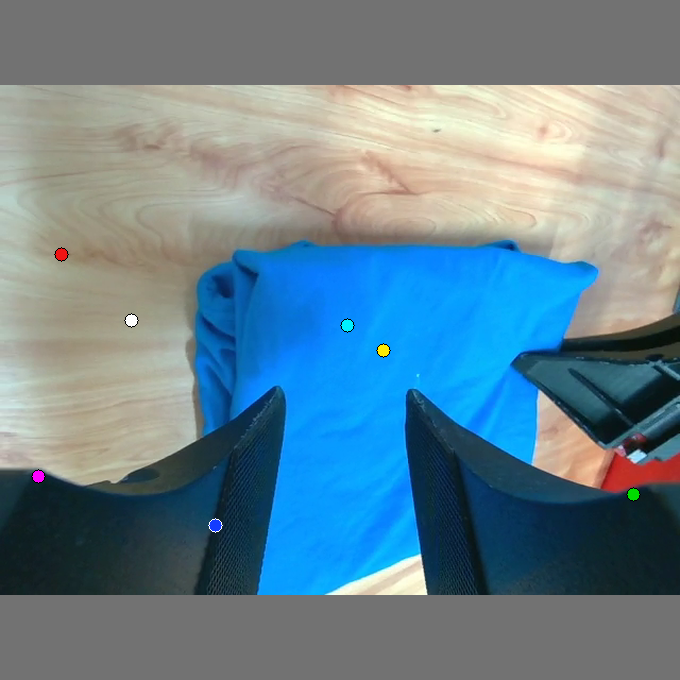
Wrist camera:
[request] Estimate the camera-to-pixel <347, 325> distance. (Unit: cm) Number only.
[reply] 18
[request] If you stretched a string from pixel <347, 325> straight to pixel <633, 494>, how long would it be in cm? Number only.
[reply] 15
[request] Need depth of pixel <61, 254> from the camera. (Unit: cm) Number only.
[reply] 14
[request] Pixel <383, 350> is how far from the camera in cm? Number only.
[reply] 21
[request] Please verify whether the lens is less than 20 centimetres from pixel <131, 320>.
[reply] yes
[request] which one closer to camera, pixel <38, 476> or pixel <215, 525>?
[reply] pixel <38, 476>
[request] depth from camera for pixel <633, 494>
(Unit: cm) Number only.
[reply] 4
